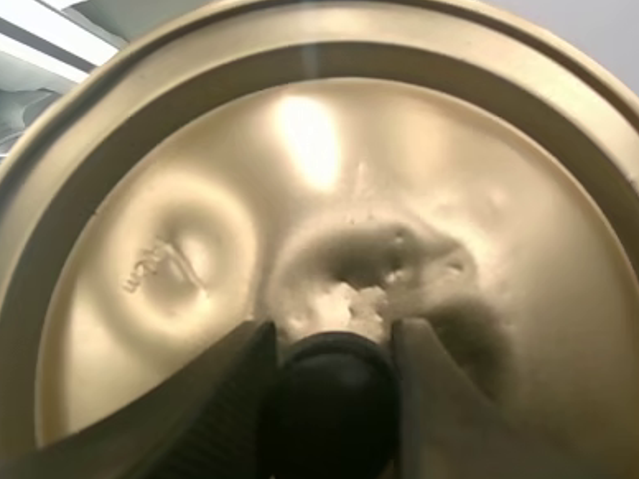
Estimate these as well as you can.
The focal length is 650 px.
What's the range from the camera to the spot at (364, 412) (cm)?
~11.9 cm

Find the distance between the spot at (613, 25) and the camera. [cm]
~36.5 cm

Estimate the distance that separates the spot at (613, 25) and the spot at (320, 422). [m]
~0.345 m

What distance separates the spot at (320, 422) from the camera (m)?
~0.120 m

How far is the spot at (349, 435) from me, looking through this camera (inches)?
~4.7 in

